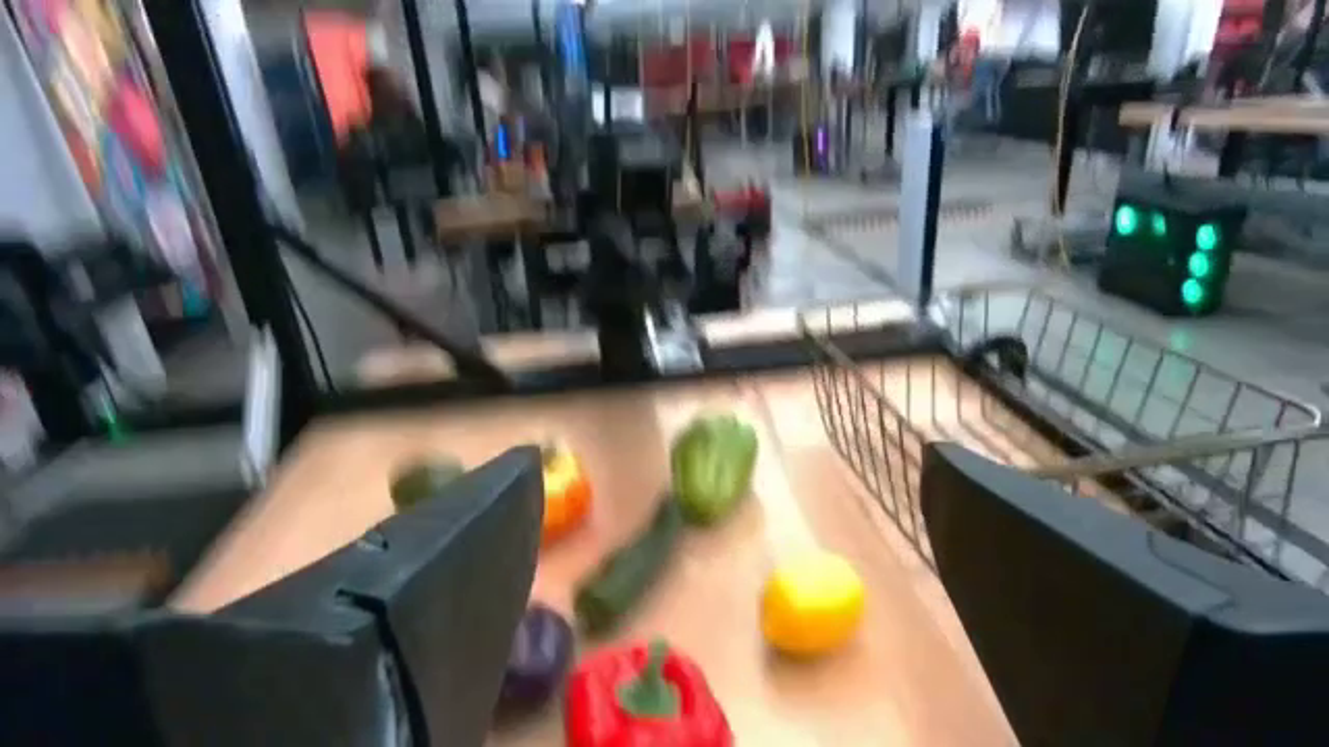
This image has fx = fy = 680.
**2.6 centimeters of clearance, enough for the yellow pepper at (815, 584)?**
No

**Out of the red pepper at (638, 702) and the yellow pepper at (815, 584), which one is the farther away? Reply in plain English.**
When the red pepper at (638, 702) and the yellow pepper at (815, 584) are compared by camera distance, the farther is the yellow pepper.

